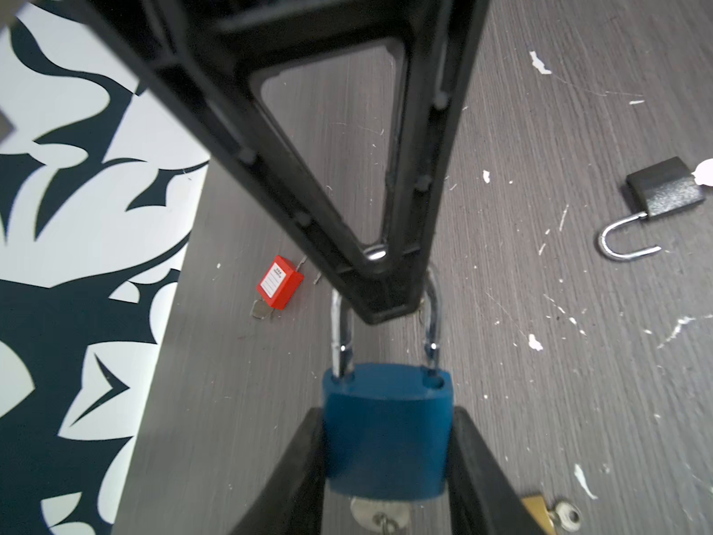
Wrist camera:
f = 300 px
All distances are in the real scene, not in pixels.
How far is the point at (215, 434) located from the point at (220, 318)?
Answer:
Approx. 131 millimetres
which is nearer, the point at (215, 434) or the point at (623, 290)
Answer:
The point at (623, 290)
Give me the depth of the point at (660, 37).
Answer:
Approx. 204 millimetres
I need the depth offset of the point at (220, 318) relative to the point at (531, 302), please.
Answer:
Approx. 218 millimetres
